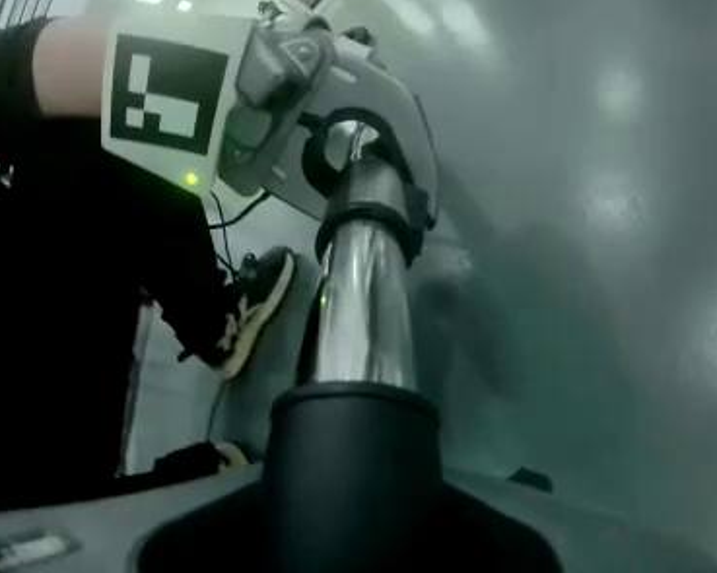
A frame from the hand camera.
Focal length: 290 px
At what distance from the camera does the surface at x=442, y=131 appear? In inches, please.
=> 16.6
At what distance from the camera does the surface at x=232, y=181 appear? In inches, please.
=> 7.4
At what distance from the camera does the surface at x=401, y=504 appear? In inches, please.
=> 2.7
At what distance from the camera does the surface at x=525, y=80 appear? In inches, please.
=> 13.2
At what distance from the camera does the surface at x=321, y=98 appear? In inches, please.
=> 6.0
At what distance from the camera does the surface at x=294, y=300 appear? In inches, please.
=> 21.9
